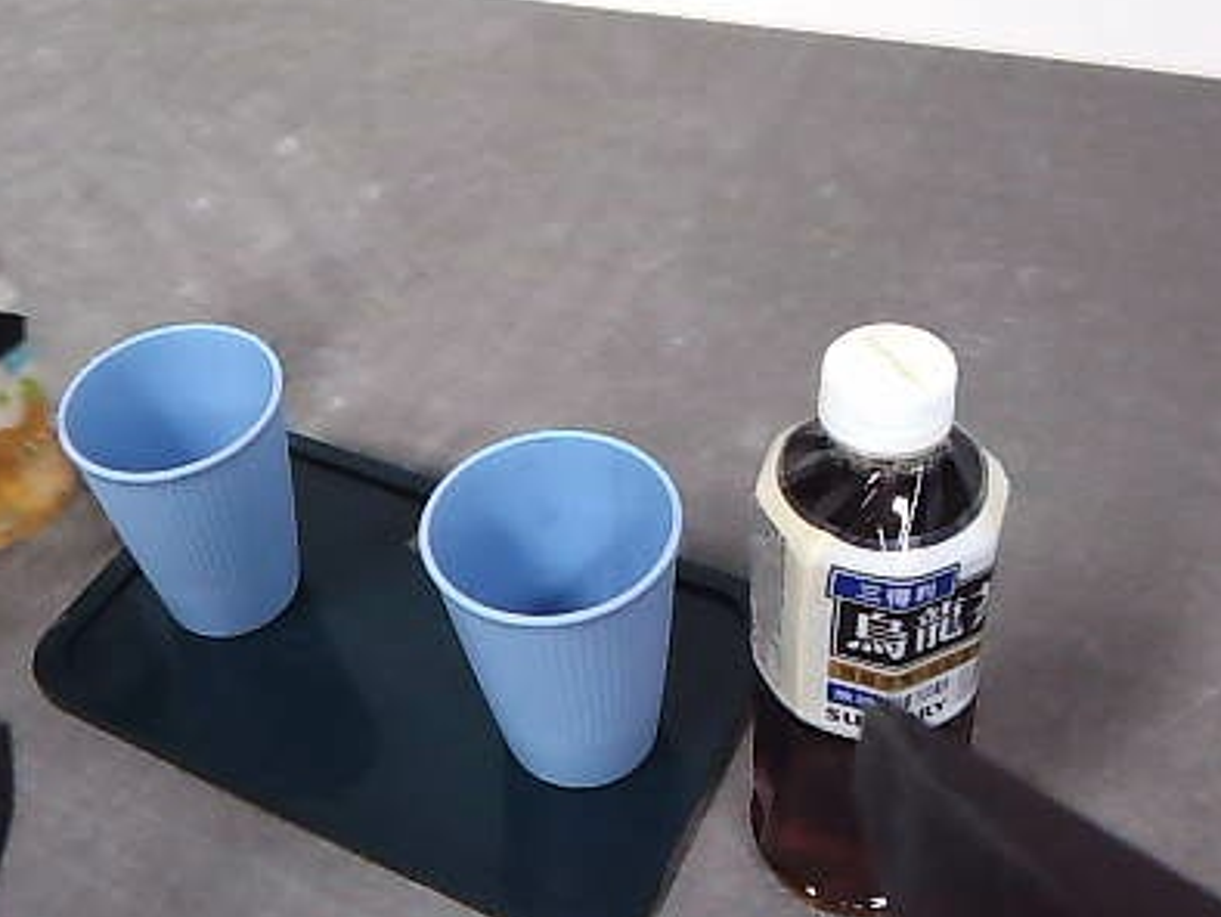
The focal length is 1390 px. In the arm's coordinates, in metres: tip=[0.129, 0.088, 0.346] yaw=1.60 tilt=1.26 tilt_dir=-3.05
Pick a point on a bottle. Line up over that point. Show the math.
Bottle: at (881, 500)
Where the gripper would land: below the image
Gap right in the image ~ 0.082 m
Gap up in the image ~ 0.175 m
Image right, in the arm's axes = (cos(yaw), sin(yaw)) = (cos(1.60), sin(1.60)) = (-0.029, 1.000)
Image up, in the arm's axes = (-sin(yaw), cos(yaw)) = (-1.000, -0.029)
Move = gap right * image right + gap up * image up = 0.082 * (-0.029, 1.000) + 0.175 * (-1.000, -0.029) = (-0.177, 0.077) m
Goal = tip + move = (0.129, 0.088) + (-0.177, 0.077) = (-0.048, 0.165) m
Distance to move = sqrt((-0.177)**2 + 0.077**2) = 0.193 m
Already lined up (within 0.02 m)? 0.193 >= 0.02, so no
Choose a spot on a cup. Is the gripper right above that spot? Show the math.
Cup: at (550, 531)
Where the gripper would land: below the image
Gap right in the image ~ -0.005 m
Gap up in the image ~ 0.275 m
Image right, in the arm's axes = (cos(yaw), sin(yaw)) = (cos(1.60), sin(1.60)) = (-0.029, 1.000)
Image up, in the arm's axes = (-sin(yaw), cos(yaw)) = (-1.000, -0.029)
Move = gap right * image right + gap up * image up = -0.005 * (-0.029, 1.000) + 0.275 * (-1.000, -0.029) = (-0.275, -0.013) m
Goal = tip + move = (0.129, 0.088) + (-0.275, -0.013) = (-0.146, 0.075) m
Distance to move = sqrt((-0.275)**2 + (-0.013)**2) = 0.275 m
Lined up (within 0.02 m)? 0.275 >= 0.02, so no
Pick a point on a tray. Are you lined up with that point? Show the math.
Tray: at (342, 717)
Where the gripper would land: below the image
Gap right in the image ~ -0.092 m
Gap up in the image ~ 0.256 m
Image right, in the arm's axes = (cos(yaw), sin(yaw)) = (cos(1.60), sin(1.60)) = (-0.029, 1.000)
Image up, in the arm's axes = (-sin(yaw), cos(yaw)) = (-1.000, -0.029)
Move = gap right * image right + gap up * image up = -0.092 * (-0.029, 1.000) + 0.256 * (-1.000, -0.029) = (-0.253, -0.099) m
Goal = tip + move = (0.129, 0.088) + (-0.253, -0.099) = (-0.124, -0.011) m
Distance to move = sqrt((-0.253)**2 + (-0.099)**2) = 0.272 m
Lined up (within 0.02 m)? 0.272 >= 0.02, so no
